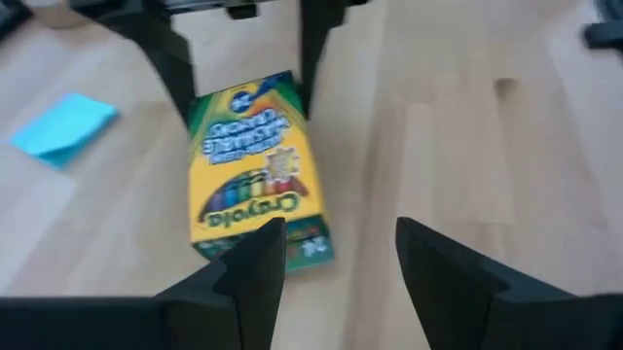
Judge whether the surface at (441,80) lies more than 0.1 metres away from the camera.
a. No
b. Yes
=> b
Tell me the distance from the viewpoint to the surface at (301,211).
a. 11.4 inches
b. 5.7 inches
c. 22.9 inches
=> b
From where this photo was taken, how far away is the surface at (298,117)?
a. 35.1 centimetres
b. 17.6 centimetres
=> b
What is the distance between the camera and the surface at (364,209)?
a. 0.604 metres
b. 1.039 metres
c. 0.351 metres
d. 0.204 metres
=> d
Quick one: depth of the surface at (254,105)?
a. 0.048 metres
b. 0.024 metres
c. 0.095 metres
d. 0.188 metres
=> d
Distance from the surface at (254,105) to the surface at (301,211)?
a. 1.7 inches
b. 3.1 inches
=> b
